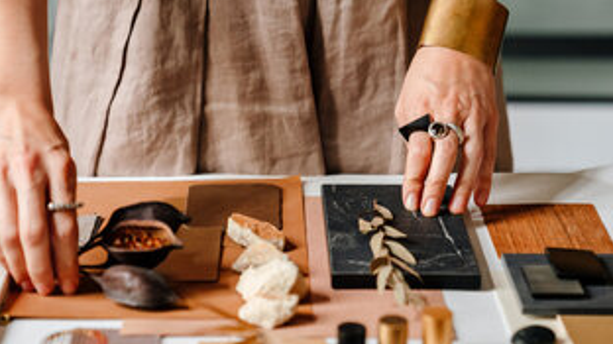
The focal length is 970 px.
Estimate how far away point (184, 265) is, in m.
0.812
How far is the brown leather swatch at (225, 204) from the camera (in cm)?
99.8
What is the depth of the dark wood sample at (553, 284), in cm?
82.1
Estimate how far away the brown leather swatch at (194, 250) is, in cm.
87.8
